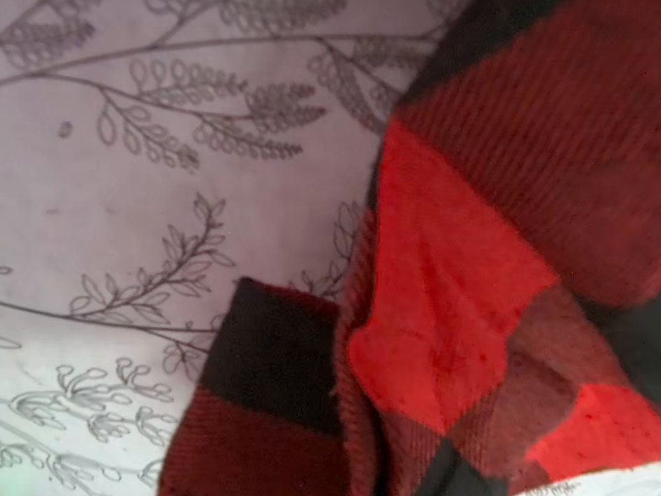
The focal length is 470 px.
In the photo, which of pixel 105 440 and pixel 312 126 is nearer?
pixel 312 126

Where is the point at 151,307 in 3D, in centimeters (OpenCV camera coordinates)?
(-3.8, 1.2, 10.5)

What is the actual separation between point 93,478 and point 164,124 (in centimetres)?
10.3

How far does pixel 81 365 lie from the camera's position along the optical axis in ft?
0.373

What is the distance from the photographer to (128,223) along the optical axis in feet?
0.309

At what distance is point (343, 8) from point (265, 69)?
0.015 m

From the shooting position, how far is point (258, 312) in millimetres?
101

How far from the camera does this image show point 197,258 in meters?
0.098

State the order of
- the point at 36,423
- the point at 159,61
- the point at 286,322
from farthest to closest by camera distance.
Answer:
1. the point at 36,423
2. the point at 286,322
3. the point at 159,61

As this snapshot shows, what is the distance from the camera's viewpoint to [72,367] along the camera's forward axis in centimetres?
11.4

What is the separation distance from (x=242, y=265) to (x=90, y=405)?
0.057 m

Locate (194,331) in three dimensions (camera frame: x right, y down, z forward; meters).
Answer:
(-0.030, 0.018, 0.108)

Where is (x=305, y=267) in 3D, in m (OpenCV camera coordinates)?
(-0.005, 0.004, 0.098)

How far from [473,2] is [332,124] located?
0.028 meters

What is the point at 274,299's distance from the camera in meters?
0.101

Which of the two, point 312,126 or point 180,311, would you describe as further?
point 180,311

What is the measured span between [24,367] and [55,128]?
0.190 ft

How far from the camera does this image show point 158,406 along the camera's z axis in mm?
121

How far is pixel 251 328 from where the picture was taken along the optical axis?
0.329 feet

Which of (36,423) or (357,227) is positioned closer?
(357,227)

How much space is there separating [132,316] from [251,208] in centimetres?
3.7

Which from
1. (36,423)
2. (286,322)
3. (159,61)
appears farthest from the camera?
(36,423)

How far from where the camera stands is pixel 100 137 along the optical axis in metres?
0.086
